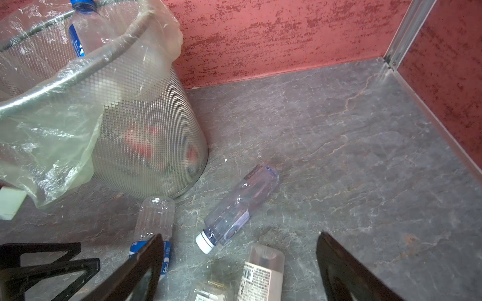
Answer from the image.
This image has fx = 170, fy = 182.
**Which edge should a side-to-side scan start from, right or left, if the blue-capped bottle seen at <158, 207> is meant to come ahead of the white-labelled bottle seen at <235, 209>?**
Left

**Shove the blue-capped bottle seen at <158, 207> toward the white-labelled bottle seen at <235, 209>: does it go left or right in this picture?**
Right

